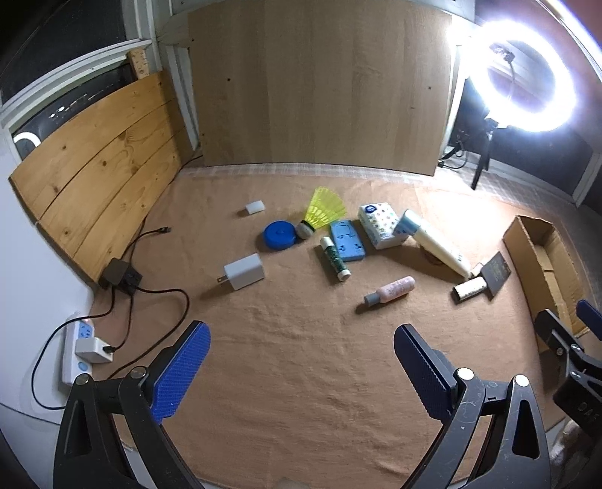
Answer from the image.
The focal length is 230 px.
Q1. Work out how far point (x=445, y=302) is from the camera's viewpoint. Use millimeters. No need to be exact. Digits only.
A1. 284

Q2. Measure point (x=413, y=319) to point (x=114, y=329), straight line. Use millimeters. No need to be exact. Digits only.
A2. 455

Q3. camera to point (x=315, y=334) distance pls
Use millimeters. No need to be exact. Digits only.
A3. 273

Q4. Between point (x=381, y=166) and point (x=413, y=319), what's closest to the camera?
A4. point (x=413, y=319)

